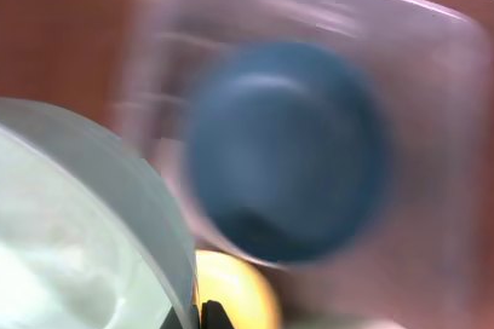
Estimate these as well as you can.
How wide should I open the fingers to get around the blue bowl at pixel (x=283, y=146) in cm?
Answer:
approximately 19.7 cm
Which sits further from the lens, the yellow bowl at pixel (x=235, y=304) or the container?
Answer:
the container
